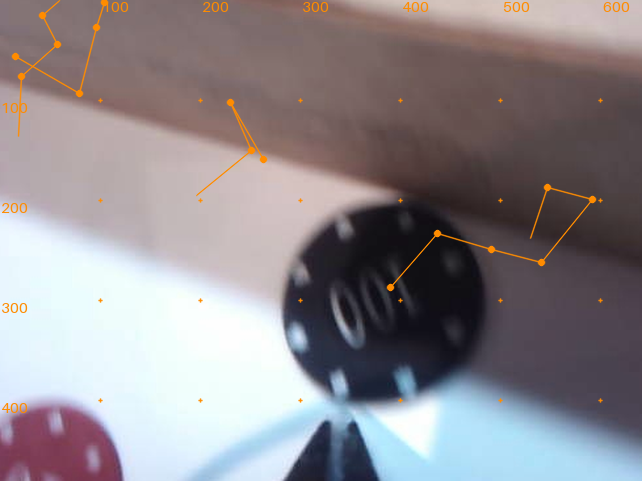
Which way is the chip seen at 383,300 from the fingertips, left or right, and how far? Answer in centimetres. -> 0.6 to the right
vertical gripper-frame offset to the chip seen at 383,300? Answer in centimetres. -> 0.7 up
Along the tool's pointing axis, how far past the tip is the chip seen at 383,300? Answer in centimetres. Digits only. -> 2.1
